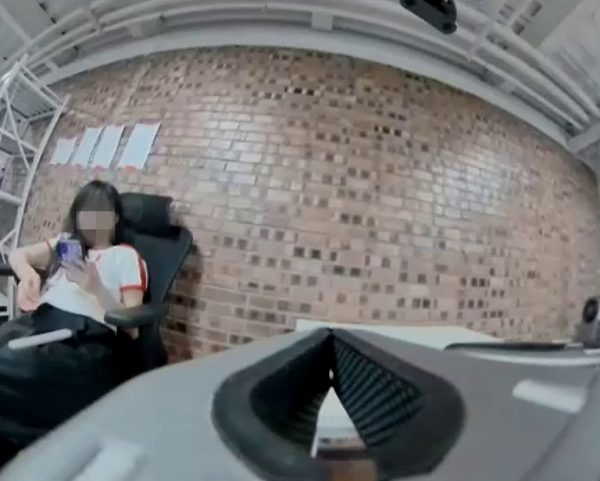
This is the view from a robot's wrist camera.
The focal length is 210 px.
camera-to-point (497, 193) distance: 86.7 cm
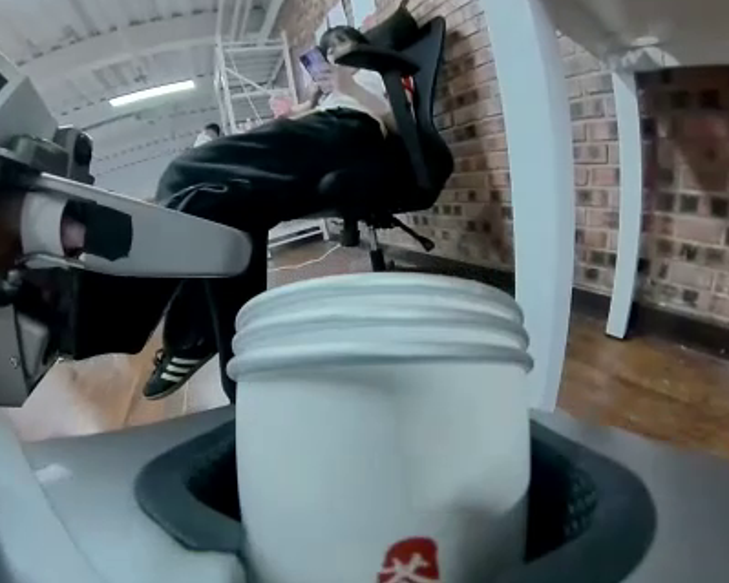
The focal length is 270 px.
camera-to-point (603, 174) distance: 48.5 cm
